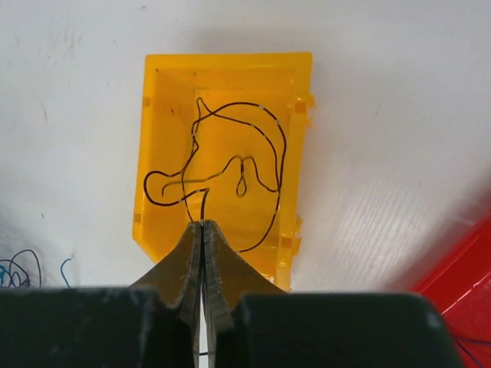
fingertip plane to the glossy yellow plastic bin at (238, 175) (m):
0.120
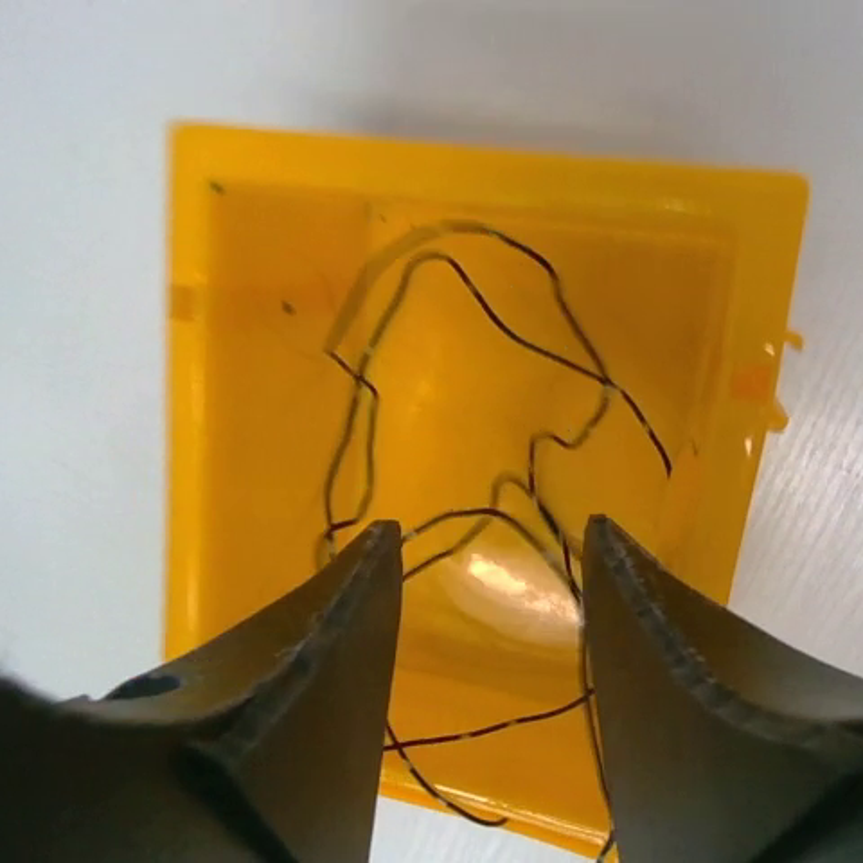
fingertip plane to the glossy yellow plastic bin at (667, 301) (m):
0.077
